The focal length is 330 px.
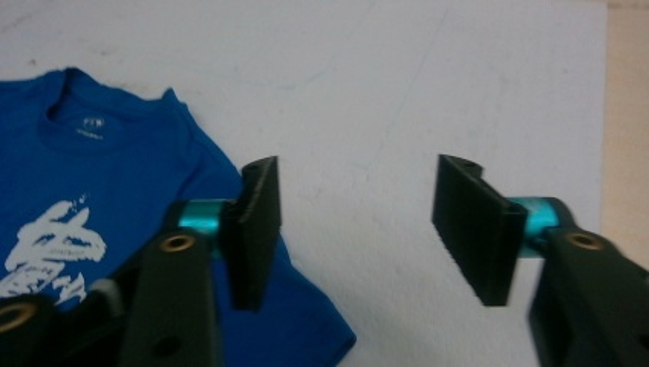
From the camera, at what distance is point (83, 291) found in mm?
173

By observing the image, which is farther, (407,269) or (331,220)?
(331,220)

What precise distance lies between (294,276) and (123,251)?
101mm

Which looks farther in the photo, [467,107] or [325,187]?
[467,107]

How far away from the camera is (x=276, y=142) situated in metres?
0.227

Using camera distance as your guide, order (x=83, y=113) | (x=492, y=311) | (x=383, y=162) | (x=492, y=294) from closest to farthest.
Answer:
(x=492, y=294) → (x=492, y=311) → (x=383, y=162) → (x=83, y=113)

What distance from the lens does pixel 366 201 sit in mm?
191

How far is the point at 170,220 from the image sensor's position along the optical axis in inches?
3.19

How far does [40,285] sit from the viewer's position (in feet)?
0.587

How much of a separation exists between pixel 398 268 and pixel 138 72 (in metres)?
0.286

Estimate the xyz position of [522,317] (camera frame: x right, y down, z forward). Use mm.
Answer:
(88, 59, 146)

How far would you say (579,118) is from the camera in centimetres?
21.1

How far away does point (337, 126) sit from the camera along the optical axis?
23.0 cm

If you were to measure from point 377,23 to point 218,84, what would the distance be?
0.508ft

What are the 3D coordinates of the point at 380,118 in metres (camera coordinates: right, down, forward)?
(0.039, -0.045, 0.230)

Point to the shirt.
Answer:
(92, 176)

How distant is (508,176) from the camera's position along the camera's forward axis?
19.0 centimetres

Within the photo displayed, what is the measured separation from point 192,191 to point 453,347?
0.532ft
